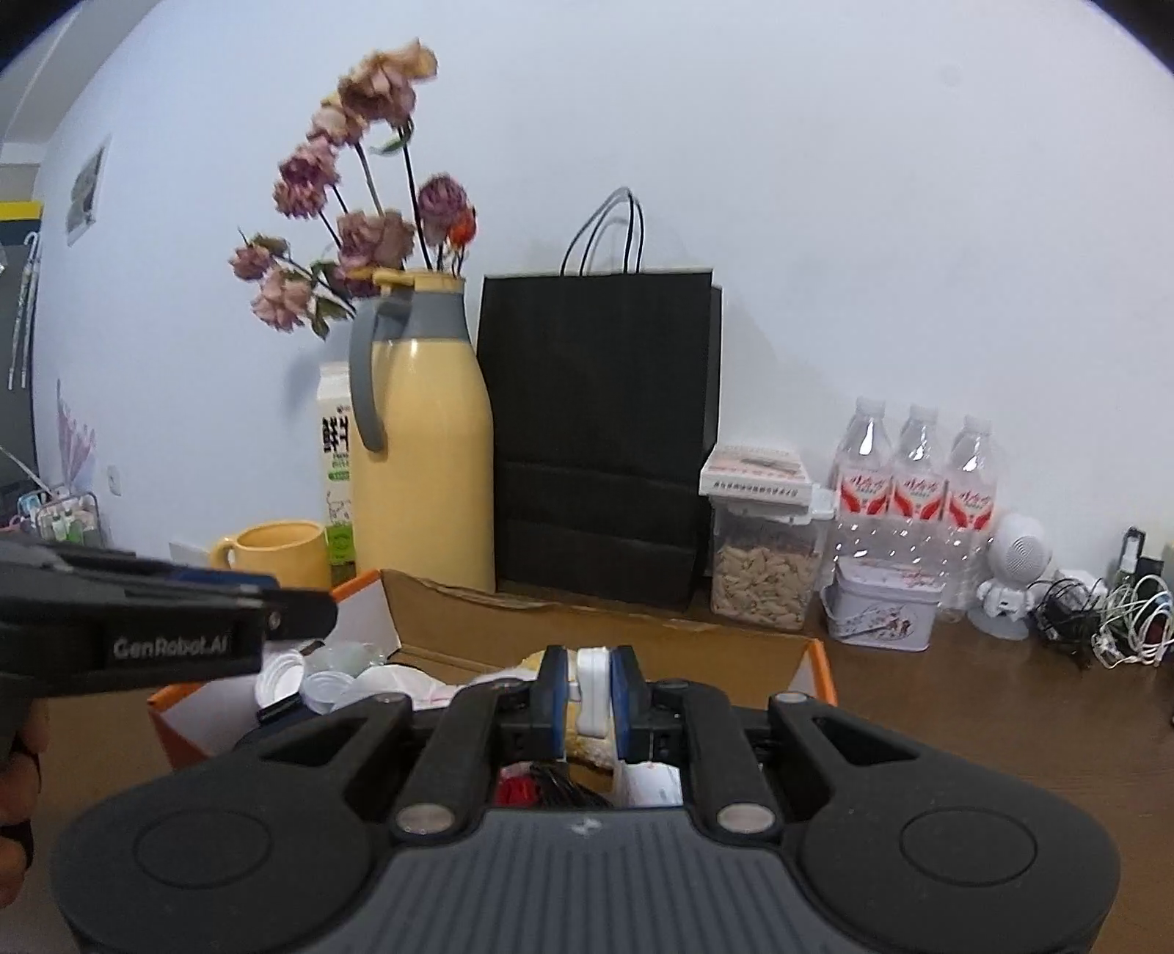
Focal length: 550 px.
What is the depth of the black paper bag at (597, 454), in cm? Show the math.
True size ≈ 32.4 cm
Opposite edges: (596, 594), (599, 274)
Size in the image = √((599 - 596)² + (594 - 274)²) = 320 px
Distance from the camera = focal length × true size / size in the image = 550 × 32.4 / 320 = 55.7 cm
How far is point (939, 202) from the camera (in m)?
0.433
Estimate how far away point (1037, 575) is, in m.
0.443
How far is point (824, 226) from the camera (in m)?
0.492
